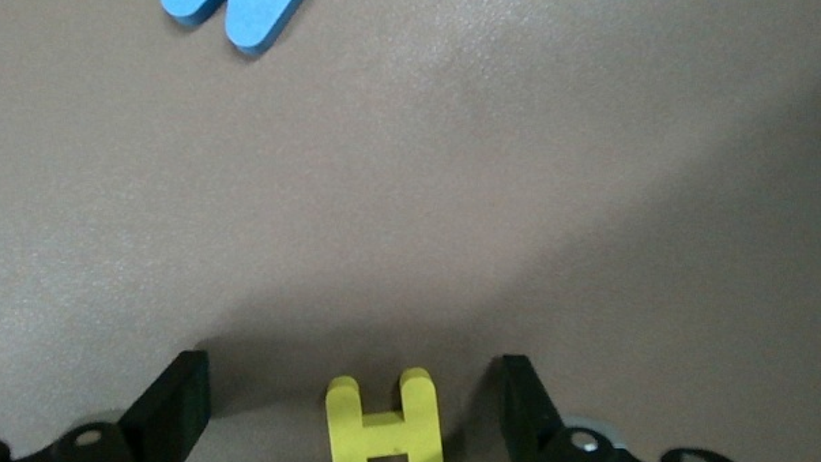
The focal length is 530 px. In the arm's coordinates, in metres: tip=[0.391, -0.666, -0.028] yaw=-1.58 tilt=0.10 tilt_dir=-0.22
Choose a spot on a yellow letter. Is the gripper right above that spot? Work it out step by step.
Yellow letter: pixel (407, 432)
Where the gripper would land: (356, 382)
Gap right in the image ~ 0.014 m
Gap up in the image ~ -0.004 m
Image right, in the arm's axes = (cos(yaw), sin(yaw)) = (cos(-1.58), sin(-1.58)) = (-0.009, -1.000)
Image up, in the arm's axes = (-sin(yaw), cos(yaw)) = (1.000, -0.009)
Move = gap right * image right + gap up * image up = 0.014 * (-0.009, -1.000) + (-0.004) * (1.000, -0.009) = (-0.004, -0.014) m
New position = tip + move = (0.391, -0.666) + (-0.004, -0.014) = (0.387, -0.680) m
Distance to move = sqrt((-0.004)**2 + (-0.014)**2) = 0.015 m
Lined up (within 0.02 m)? 0.015 < 0.02, so yes
